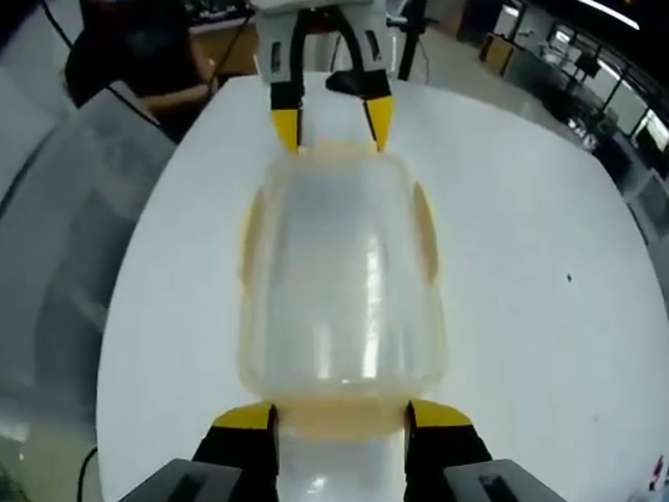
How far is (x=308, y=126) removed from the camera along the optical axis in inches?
14.73

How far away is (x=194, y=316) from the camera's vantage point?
21.8 centimetres

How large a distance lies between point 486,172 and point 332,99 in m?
0.295

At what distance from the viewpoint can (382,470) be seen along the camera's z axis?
15.8 cm

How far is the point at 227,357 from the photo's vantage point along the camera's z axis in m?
0.201

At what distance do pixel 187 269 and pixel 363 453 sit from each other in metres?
0.240

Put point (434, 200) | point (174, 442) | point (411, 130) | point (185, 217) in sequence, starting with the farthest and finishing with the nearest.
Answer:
1. point (411, 130)
2. point (434, 200)
3. point (185, 217)
4. point (174, 442)

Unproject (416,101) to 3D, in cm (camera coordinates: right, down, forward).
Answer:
(16.1, -30.7, 45.8)

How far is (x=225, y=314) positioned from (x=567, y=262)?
454 millimetres

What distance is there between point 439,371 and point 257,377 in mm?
153

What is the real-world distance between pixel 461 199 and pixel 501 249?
84 millimetres

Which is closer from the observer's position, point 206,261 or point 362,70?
point 362,70

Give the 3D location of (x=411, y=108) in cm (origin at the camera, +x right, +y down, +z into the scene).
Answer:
(14.3, -27.7, 43.9)

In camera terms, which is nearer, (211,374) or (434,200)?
(211,374)

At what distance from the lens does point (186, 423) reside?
16.6 cm

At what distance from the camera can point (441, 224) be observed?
0.952 feet

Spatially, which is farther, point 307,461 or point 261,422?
point 307,461

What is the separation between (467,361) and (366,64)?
264mm

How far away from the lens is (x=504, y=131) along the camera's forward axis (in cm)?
45.4

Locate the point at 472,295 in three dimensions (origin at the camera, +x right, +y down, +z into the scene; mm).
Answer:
(143, 44, 245)

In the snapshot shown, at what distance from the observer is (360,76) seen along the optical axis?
0.163m

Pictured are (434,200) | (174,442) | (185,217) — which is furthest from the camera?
(434,200)

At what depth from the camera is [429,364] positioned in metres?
0.196
